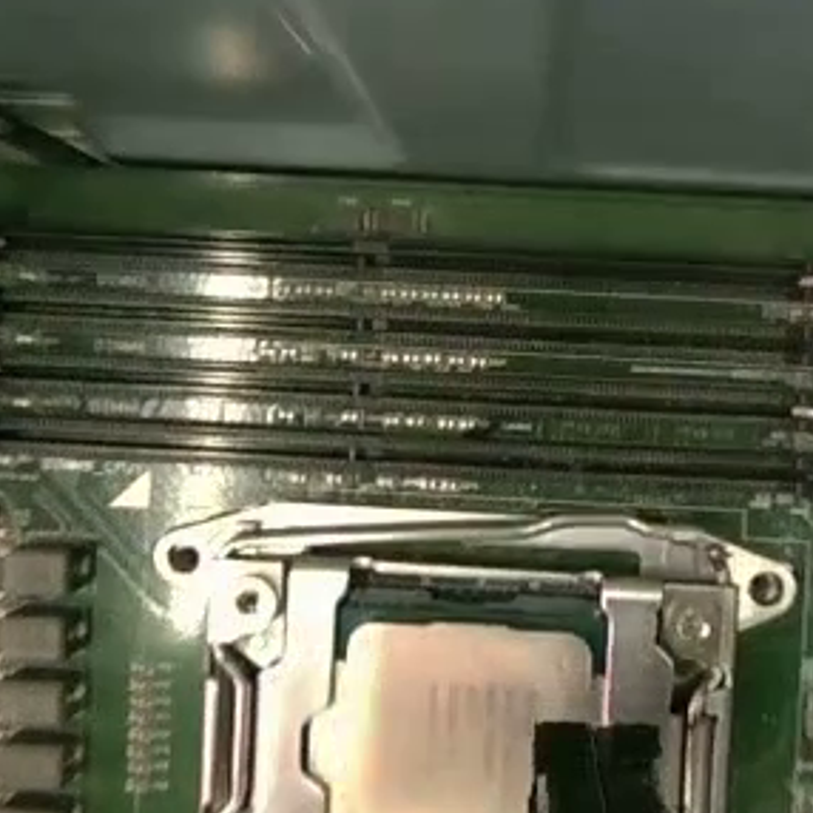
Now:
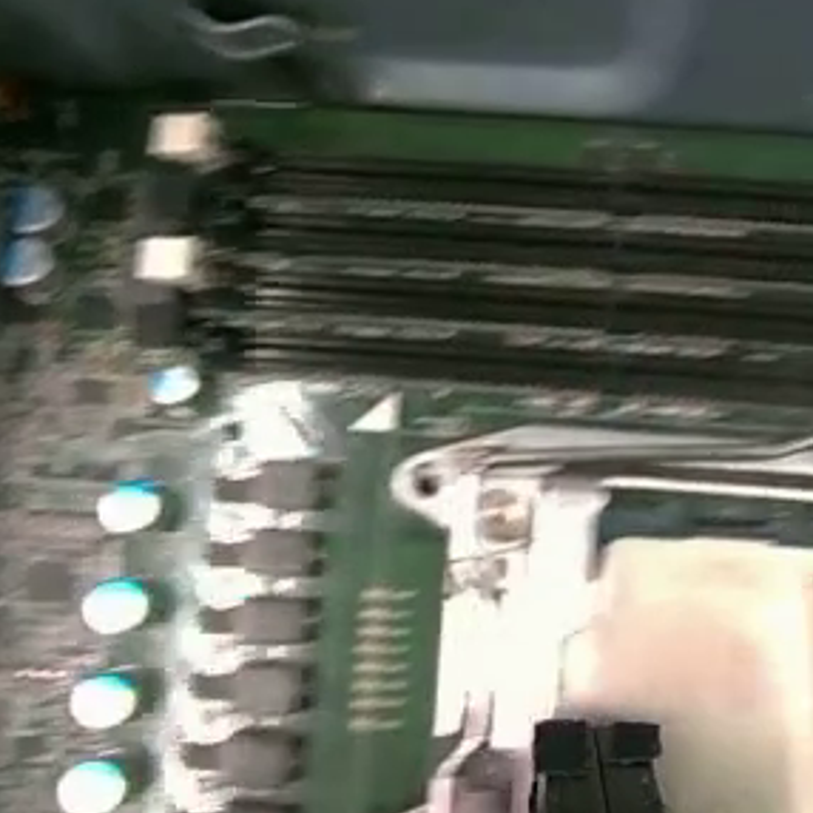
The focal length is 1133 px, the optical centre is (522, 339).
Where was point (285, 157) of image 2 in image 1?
[18, 230]
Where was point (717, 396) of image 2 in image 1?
[470, 471]
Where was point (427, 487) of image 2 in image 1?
[184, 565]
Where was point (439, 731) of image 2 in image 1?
[205, 794]
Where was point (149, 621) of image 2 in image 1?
out of view
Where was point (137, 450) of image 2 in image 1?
out of view
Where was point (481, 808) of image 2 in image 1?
out of view
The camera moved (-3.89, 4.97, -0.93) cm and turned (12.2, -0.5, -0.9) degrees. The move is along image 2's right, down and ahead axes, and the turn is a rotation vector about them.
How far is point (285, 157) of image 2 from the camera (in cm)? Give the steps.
Match in image 1: (18, 230)
Lens distortion: small
Corrected for the turn = (18, 230) rotated by (-12.2, 0.5, 0.9) degrees = (29, 464)
Parallax in y = 464 - 157 = 307 px
Pixels from centre = 464 - 339 = 125 px
Depth = (focal length * move down - pixels from centre * move ahead) / parallax = (1133 * 4.97 - 125 * (-0.93)) / 307 = (5631.01 - (-116.25)) / 307 = 5747.26 / 307 = 18.7 cm
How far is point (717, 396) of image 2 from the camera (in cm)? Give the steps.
Match in image 1: (470, 471)
Lens distortion: small
Corrected for the turn = (470, 471) rotated by (-12.2, 0.5, 0.9) degrees = (473, 725)
Parallax in y = 725 - 396 = 329 px
Pixels from centre = 725 - 339 = 386 px
Depth = (focal length * move down - pixels from centre * move ahead) / parallax = (1133 * 4.97 - 386 * (-0.93)) / 329 = (5631.01 - (-358.98)) / 329 = 5989.99 / 329 = 18.2 cm
